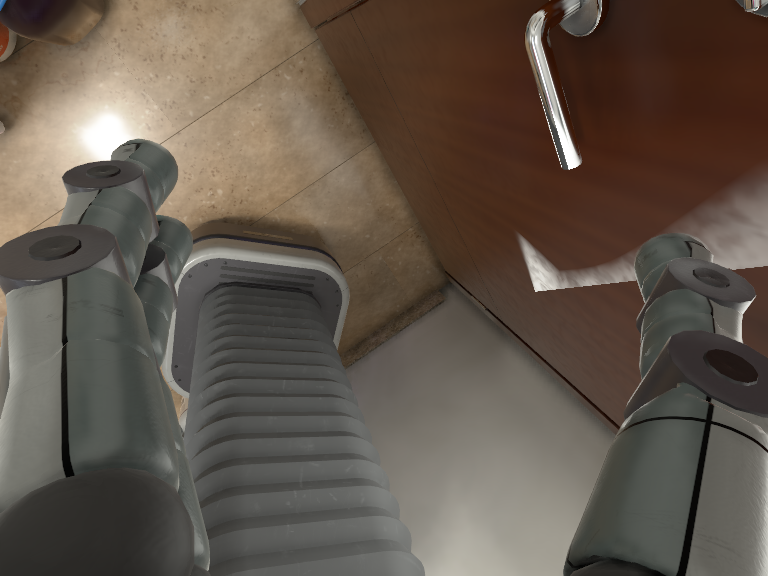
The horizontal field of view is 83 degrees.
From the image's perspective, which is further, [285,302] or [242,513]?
[285,302]

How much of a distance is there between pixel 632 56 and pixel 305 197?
43.32 inches

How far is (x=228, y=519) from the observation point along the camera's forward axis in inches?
20.51

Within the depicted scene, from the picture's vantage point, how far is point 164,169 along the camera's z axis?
0.371ft

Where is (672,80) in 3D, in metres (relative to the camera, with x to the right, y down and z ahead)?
(0.202, -0.146, 0.303)

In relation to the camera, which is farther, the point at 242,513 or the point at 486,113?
the point at 486,113

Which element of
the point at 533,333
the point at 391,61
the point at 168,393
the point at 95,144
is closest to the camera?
the point at 168,393

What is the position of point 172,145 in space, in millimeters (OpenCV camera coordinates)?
(-569, -383, 1160)

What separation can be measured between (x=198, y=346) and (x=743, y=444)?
95.9cm

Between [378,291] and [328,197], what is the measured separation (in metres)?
0.389

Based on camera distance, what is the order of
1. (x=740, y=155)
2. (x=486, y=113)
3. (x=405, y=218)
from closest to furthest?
(x=740, y=155), (x=486, y=113), (x=405, y=218)

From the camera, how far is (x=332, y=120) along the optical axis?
1259 mm

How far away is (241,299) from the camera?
3.410 feet

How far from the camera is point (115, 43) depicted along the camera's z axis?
3.393 feet

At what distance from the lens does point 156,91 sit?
43.27 inches

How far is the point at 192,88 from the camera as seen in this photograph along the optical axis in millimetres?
1120

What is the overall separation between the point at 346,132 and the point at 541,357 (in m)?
0.842

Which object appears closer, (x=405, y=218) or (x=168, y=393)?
(x=168, y=393)

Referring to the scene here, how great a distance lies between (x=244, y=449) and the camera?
0.618m

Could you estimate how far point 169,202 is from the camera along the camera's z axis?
121.7cm

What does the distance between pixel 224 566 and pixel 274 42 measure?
1163 millimetres

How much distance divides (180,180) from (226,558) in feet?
3.340

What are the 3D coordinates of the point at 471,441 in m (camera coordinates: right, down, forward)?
(0.222, 0.389, 1.094)
